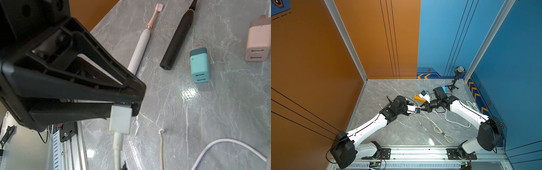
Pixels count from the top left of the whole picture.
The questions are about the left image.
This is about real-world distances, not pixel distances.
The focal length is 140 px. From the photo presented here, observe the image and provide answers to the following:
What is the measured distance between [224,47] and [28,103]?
32.3 centimetres

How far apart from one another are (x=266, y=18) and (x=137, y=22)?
11.80 inches

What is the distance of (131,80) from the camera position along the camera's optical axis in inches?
4.13

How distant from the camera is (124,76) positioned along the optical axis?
0.340 feet

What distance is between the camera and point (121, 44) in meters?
0.457

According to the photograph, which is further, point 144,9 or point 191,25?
point 144,9

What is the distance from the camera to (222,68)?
28.1cm

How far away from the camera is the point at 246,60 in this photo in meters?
0.267

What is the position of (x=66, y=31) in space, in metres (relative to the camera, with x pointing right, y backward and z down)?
(-0.050, -0.100, -0.035)

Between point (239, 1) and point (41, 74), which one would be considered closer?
point (41, 74)

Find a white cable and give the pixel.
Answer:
(117,148)

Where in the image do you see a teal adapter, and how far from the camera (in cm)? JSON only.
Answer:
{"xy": [199, 66], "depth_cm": 26.0}

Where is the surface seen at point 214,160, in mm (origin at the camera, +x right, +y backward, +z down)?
(119, -227, 107)

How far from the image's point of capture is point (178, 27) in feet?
1.129

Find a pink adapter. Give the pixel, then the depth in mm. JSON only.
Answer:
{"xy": [260, 39], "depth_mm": 233}

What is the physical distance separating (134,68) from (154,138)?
0.164 meters

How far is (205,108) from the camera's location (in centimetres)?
26.5

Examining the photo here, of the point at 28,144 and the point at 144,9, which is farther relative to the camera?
the point at 28,144

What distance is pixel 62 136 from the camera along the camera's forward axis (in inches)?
16.23

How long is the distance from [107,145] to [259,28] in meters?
0.335
